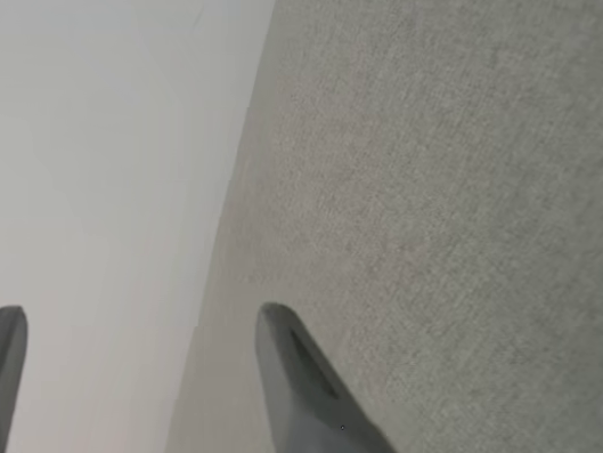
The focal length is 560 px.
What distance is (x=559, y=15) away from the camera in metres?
0.176

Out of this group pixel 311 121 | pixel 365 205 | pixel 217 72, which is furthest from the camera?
pixel 217 72

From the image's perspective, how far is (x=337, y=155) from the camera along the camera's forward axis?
271 mm

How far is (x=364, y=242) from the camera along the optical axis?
0.802 feet

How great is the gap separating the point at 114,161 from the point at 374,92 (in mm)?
414

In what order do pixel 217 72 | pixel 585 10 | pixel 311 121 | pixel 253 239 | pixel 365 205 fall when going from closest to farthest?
pixel 585 10
pixel 365 205
pixel 311 121
pixel 253 239
pixel 217 72

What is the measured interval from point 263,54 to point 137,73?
21.0 cm

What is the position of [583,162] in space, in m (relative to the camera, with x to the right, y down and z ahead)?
(0.068, -0.016, 0.167)

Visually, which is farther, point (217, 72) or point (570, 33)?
point (217, 72)

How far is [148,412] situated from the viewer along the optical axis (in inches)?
30.89

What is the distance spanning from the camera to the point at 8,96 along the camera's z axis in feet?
1.718

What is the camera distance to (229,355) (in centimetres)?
37.9

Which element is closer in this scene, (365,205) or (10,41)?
(365,205)

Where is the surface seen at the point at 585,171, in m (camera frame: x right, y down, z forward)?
(0.068, -0.014, 0.166)

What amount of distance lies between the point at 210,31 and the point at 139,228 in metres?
0.233

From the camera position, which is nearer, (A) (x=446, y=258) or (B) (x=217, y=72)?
(A) (x=446, y=258)

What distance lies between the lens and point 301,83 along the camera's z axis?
32.0cm

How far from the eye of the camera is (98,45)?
0.532m

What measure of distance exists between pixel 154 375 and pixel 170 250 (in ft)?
0.657

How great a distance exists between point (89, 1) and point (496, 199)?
45.8cm

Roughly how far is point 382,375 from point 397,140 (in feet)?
0.287

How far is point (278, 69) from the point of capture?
0.358m

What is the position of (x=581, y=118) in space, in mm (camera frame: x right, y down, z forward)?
(68, -27, 168)
